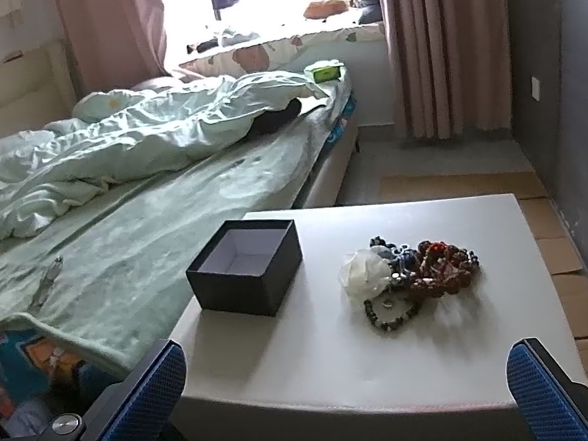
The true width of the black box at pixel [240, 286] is 0.135 metres.
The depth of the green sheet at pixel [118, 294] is 0.500 metres.
